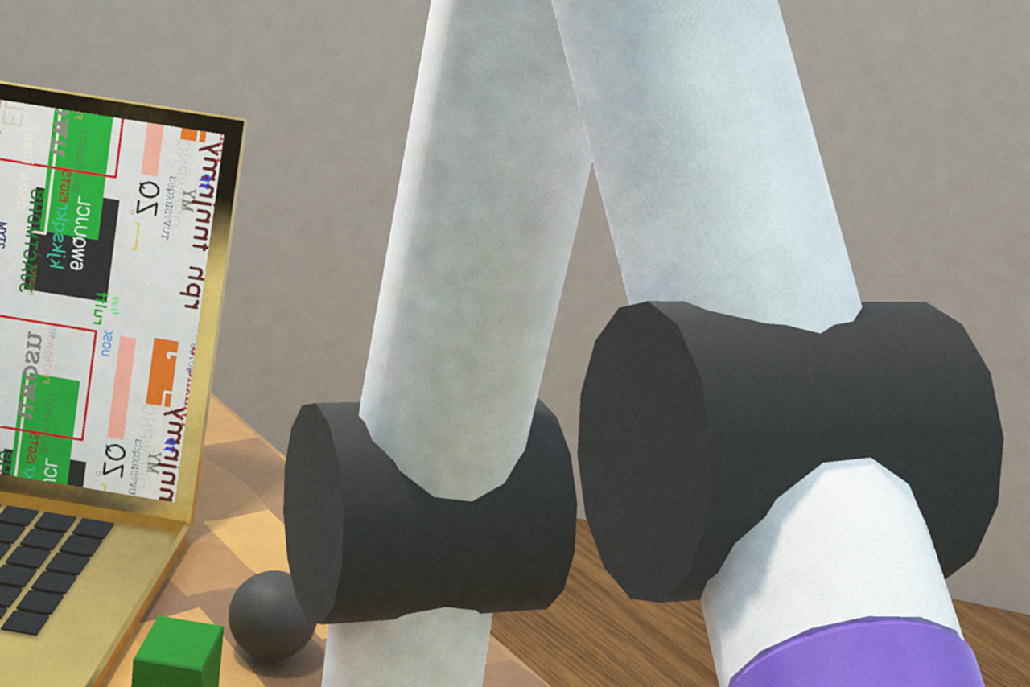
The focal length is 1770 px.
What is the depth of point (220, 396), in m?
3.12
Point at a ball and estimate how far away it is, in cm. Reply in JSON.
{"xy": [269, 617], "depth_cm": 77.2}
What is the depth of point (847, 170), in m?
2.77
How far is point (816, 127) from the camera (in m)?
2.76
